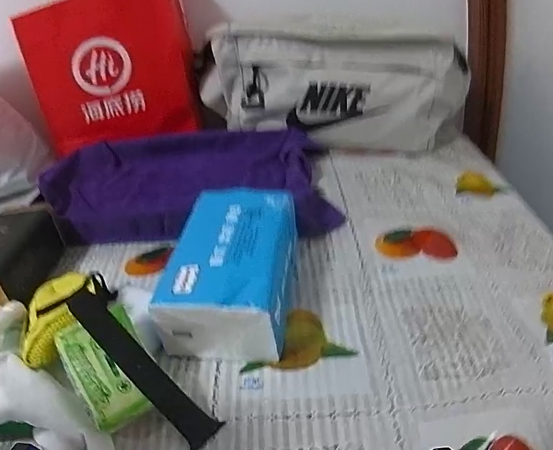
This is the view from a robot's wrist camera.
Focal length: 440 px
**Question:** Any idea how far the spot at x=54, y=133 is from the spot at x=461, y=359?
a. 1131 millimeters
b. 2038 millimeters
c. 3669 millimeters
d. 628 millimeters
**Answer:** d

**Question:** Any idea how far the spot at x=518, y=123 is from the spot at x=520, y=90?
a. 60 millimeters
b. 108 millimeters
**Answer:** a

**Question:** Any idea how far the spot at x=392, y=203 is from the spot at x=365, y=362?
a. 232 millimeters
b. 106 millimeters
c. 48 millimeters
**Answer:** a

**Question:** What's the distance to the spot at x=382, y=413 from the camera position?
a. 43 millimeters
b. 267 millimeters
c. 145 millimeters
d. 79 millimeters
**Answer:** b

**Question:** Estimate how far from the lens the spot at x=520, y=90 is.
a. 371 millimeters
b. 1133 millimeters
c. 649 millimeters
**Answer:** c

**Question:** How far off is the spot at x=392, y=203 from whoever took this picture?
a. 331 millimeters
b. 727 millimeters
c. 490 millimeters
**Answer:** c

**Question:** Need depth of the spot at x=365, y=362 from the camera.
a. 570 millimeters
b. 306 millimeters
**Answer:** b

